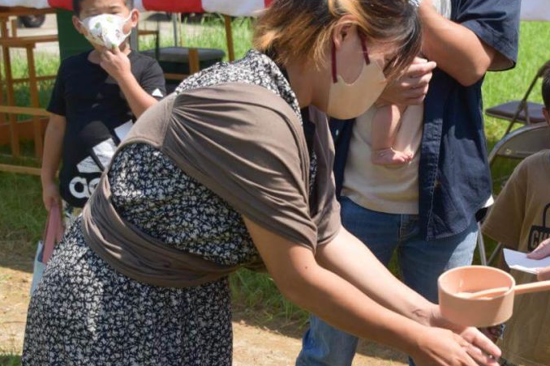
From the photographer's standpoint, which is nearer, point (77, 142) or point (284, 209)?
point (284, 209)

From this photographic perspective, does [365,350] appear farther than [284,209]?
Yes

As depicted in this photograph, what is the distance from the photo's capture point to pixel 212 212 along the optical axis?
5.69 ft

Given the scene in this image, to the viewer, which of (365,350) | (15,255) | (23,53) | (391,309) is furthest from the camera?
(23,53)

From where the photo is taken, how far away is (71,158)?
3.39 meters

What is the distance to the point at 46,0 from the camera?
523cm

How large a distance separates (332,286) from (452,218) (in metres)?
0.90

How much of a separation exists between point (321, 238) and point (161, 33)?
12.8 m

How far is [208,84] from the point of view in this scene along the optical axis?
5.68 feet

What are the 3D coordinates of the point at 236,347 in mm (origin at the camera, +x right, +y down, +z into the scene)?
(-160, 691, 4238)

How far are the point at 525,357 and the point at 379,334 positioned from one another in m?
1.22

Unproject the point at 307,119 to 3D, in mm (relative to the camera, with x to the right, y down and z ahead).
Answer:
(62, -120, 1911)

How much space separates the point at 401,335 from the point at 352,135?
1.01m

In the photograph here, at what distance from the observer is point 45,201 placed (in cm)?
373

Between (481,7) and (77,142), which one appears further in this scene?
(77,142)

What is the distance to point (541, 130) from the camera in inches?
170

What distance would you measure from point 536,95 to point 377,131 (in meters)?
7.57

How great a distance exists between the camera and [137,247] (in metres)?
1.80

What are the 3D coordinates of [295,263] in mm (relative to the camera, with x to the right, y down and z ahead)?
(35, 134, 1681)

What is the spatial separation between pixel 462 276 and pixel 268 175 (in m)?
0.41

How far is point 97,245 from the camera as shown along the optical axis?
1842mm

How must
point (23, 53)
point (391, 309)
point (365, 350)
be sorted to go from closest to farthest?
point (391, 309) < point (365, 350) < point (23, 53)

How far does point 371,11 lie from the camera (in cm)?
170
